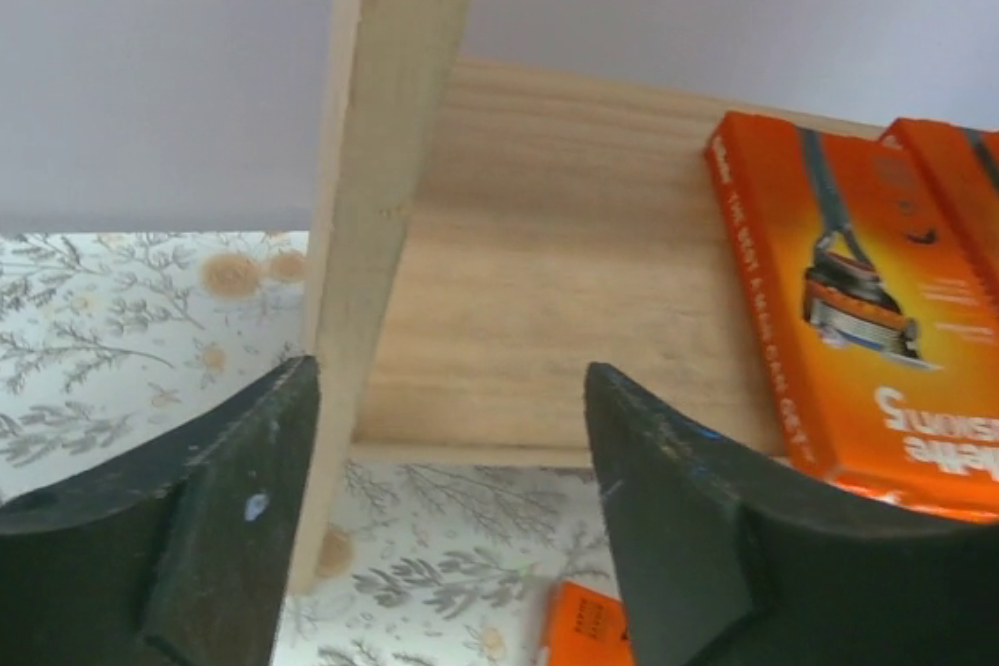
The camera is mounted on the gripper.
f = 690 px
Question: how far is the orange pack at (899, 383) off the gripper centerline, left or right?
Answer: 159 millimetres to the right

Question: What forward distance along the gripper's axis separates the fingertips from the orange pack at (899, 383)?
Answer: 51 millimetres

